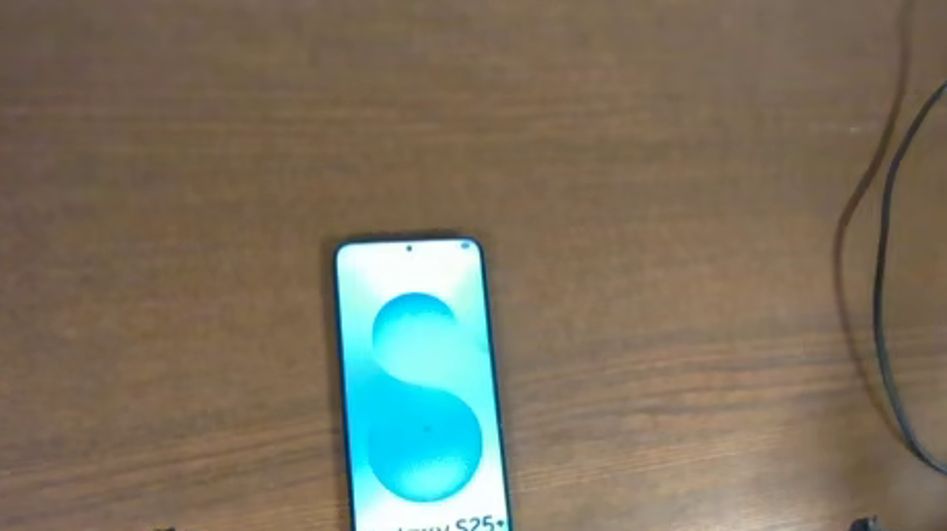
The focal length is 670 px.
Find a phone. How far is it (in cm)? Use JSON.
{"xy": [425, 449], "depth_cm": 32.1}
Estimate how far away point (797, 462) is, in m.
0.381
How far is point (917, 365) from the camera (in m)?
0.415
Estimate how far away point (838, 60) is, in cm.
44.3
